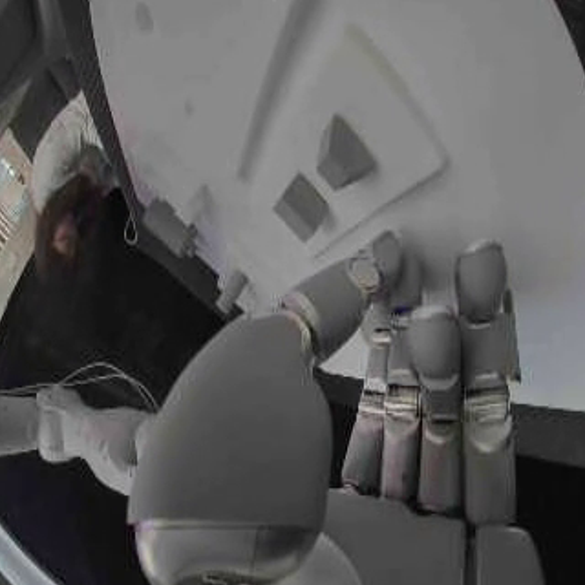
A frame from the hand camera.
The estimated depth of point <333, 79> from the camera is 8 centimeters.
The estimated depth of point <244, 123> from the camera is 12 centimeters.
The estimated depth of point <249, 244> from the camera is 22 centimeters.
